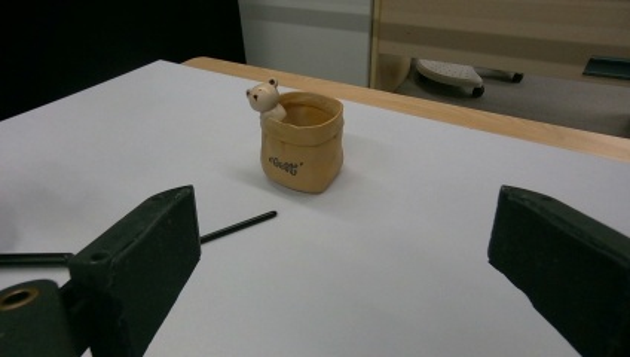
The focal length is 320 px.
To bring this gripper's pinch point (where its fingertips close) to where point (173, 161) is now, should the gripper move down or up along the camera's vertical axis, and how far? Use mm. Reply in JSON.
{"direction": "up", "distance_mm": 27}

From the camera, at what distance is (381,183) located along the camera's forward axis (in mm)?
329

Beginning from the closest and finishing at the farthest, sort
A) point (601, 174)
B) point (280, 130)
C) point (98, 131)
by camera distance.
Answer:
point (280, 130) < point (601, 174) < point (98, 131)

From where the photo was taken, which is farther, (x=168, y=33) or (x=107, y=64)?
(x=168, y=33)

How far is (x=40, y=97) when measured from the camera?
0.993 metres

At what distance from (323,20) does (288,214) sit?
140.6 centimetres

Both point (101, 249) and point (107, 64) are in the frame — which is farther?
point (107, 64)

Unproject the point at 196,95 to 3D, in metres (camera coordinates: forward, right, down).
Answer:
(0.518, -0.189, -0.133)

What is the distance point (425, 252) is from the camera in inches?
10.23

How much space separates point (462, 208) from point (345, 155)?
0.449 feet

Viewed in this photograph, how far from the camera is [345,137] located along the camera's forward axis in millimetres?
400

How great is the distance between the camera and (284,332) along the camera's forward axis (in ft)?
0.705

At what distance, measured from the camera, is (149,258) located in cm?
6.6

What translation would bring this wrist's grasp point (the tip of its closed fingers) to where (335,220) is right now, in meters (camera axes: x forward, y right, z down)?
(0.179, 0.010, 0.032)

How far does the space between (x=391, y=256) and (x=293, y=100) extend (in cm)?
17.9

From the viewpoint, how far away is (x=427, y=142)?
1.260 ft

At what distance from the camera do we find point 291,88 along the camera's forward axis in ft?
1.691

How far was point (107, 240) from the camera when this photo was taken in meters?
0.062

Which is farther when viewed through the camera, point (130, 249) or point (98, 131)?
point (98, 131)

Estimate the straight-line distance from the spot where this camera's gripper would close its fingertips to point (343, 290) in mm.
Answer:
146

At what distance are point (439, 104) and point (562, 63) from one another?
3.471 ft

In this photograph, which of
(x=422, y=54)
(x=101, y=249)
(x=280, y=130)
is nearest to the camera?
(x=101, y=249)

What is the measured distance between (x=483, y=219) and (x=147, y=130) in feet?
1.372

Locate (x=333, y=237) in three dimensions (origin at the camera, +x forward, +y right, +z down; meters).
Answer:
(0.277, 0.017, 0.050)

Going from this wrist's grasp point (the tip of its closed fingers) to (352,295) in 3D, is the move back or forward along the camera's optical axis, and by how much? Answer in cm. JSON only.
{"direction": "forward", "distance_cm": 12.1}

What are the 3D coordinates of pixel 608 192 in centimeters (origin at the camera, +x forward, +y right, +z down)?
(30.3, 27.8, 1.3)

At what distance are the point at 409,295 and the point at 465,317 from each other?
0.038 m
